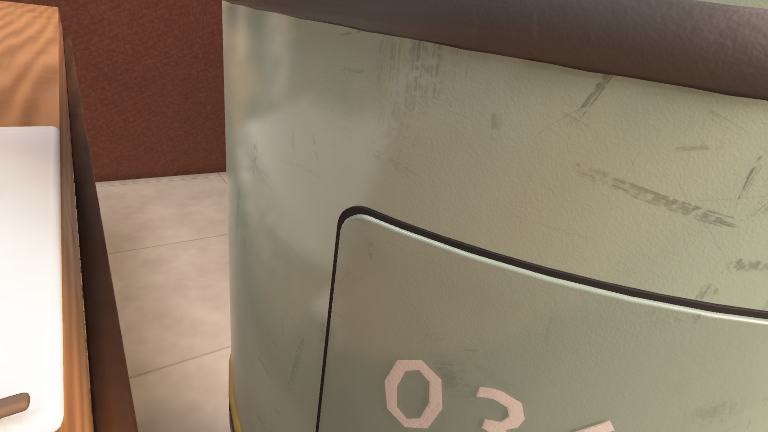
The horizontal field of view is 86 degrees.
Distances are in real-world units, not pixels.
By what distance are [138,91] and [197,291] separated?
1057mm

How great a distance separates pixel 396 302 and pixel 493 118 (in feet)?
0.156

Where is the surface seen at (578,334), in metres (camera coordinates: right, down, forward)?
(0.040, 0.024, 0.085)

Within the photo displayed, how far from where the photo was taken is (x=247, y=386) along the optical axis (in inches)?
6.79

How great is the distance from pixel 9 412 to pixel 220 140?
219.3 centimetres

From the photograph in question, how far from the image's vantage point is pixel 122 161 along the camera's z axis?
6.237 feet

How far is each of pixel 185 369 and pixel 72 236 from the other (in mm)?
943

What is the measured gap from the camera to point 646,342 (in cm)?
8.2

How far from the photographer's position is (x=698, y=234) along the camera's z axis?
7.4 cm

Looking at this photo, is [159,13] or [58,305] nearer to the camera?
[58,305]

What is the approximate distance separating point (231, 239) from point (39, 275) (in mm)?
65

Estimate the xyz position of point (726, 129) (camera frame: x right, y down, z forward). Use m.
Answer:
(0.055, -0.014, 0.066)

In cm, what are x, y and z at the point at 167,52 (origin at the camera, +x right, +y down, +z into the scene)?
(-95.3, -72.0, 181.4)

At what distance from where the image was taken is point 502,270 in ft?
0.275

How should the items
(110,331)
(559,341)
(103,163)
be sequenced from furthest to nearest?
(103,163), (110,331), (559,341)

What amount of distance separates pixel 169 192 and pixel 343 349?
6.677 ft

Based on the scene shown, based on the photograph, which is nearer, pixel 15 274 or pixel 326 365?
pixel 326 365

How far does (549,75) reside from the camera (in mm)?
69

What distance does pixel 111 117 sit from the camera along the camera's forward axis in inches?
70.95

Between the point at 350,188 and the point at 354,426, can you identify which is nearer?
the point at 350,188

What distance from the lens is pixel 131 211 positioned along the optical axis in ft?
5.557

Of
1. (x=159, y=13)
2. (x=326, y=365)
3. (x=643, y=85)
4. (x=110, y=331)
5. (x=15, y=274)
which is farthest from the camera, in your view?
(x=159, y=13)

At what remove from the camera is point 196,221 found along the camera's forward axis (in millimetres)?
1696
